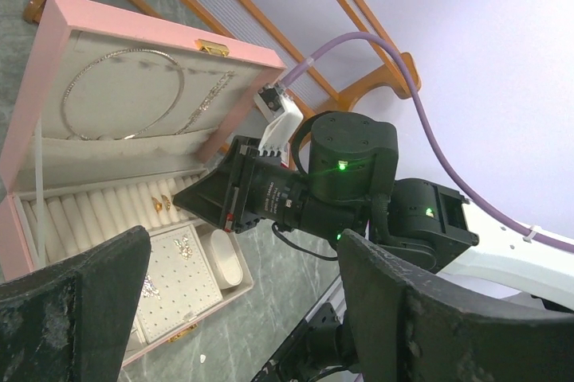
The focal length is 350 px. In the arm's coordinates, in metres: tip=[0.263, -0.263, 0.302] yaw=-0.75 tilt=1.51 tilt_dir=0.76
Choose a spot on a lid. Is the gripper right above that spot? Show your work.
Lid: pixel (134, 77)
Spot straight below the gripper: (31, 333)
Gap right in the picture ≈ -0.037 m, ignoring height (the point only appears right of the landing spot because of the viewpoint)
Gap up in the picture ≈ 0.161 m
Picture right, in the arm's axes = (cos(yaw), sin(yaw)) = (cos(-0.75), sin(-0.75)) = (0.732, -0.682)
Picture up, in the arm's axes = (-sin(yaw), cos(yaw)) = (0.682, 0.732)
Move = gap right * picture right + gap up * picture up = -0.037 * (0.732, -0.682) + 0.161 * (0.682, 0.732) = (0.083, 0.143) m
Target = tip + move = (0.263, -0.263) + (0.083, 0.143) = (0.346, -0.120) m
Distance to move = sqrt(0.083^2 + 0.143^2) = 0.165 m
Lined up (within 0.02 m)? 0.165 >= 0.02, so no
